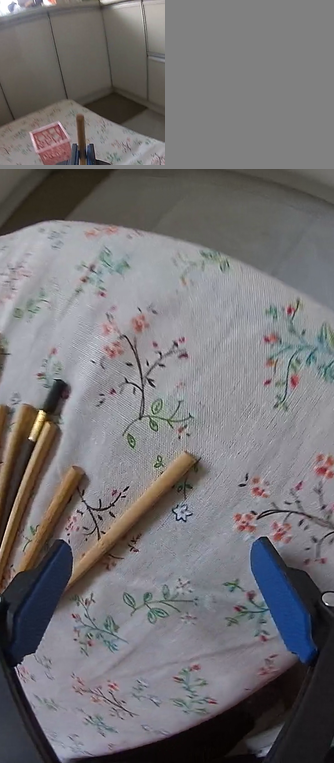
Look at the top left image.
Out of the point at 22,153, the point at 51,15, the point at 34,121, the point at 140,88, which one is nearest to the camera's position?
the point at 22,153

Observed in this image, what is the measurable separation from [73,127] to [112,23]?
846 millimetres

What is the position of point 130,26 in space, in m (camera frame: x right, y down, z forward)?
(0.293, -0.363, 0.963)

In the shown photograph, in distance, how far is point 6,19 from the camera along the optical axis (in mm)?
837

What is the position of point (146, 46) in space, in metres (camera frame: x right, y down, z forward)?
(0.372, -0.220, 0.906)

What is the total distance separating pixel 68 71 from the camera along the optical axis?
1.127 metres

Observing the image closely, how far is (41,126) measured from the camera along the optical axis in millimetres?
544

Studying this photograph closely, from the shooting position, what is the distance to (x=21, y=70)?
0.960 metres

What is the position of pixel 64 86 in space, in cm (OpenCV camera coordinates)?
(-12.3, 2.5, 113.9)

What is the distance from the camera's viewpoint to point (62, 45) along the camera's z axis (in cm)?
106.2

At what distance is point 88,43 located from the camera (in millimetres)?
1150

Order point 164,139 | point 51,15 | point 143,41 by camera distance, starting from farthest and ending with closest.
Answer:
point 51,15 → point 143,41 → point 164,139

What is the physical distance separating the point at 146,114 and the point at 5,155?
2.956 feet

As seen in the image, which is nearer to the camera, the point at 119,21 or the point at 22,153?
the point at 22,153

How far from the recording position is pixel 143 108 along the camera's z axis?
1.110m

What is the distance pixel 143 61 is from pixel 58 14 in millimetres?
615

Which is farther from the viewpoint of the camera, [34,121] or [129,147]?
[34,121]

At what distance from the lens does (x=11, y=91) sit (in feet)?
3.125

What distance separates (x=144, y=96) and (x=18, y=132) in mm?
834

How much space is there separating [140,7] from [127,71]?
0.461 meters

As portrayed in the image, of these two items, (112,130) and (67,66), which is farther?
(67,66)

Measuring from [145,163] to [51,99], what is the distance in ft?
2.840

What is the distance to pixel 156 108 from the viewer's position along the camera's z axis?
3.276 ft
